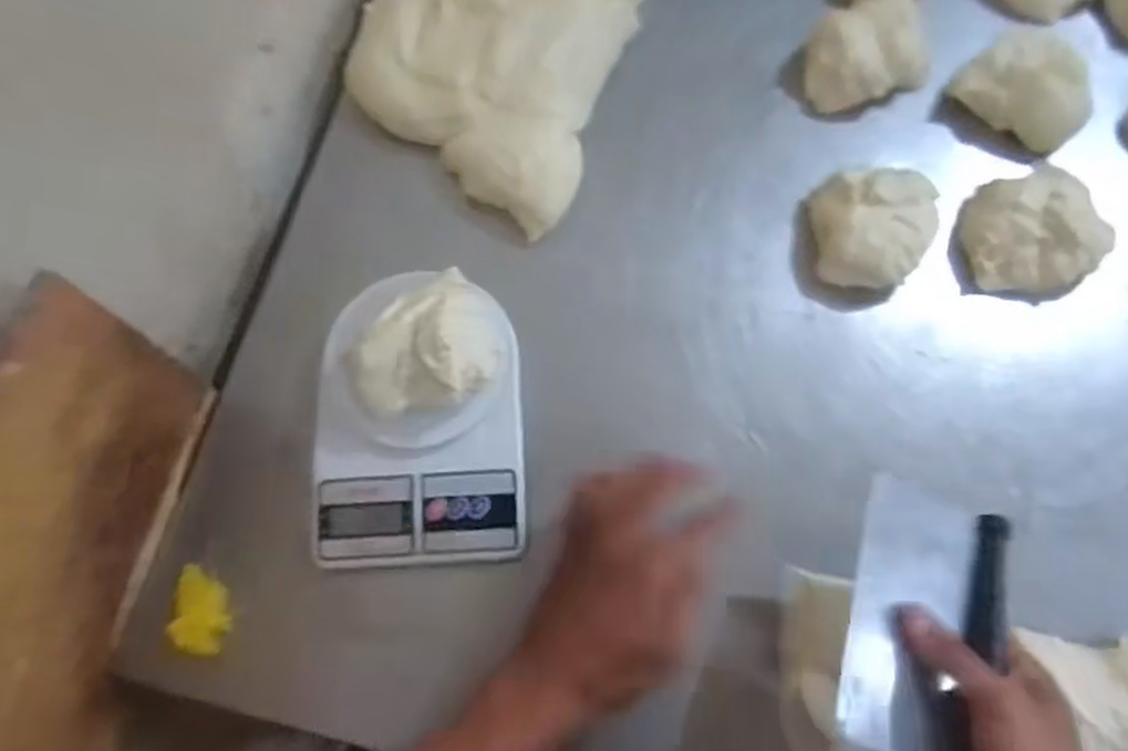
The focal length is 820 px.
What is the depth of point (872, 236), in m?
0.62
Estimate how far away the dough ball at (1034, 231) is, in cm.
64.5
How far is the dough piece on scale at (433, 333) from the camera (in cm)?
57.0
